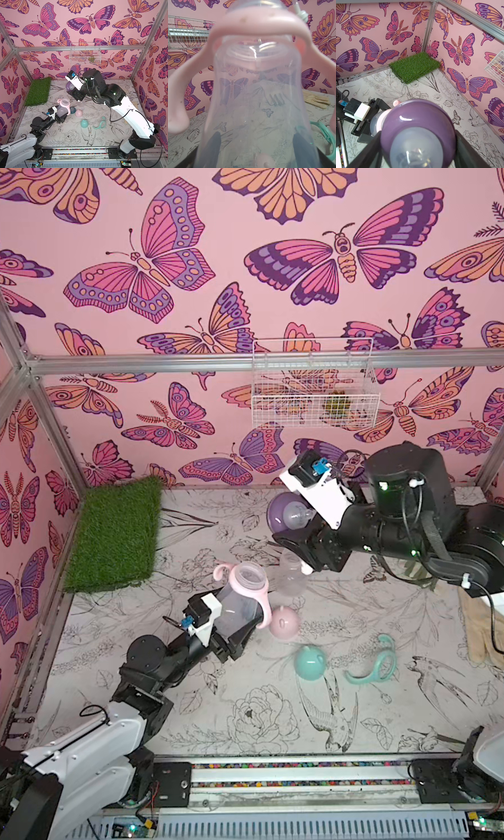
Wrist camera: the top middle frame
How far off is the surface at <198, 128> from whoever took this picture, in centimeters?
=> 44.5 cm.
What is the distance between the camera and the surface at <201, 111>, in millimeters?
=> 584 mm.
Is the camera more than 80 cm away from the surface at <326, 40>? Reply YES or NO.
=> NO.
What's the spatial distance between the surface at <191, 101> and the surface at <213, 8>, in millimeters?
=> 516 mm.
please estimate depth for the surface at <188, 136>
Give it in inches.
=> 16.1 in.
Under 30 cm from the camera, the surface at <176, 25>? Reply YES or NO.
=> NO.
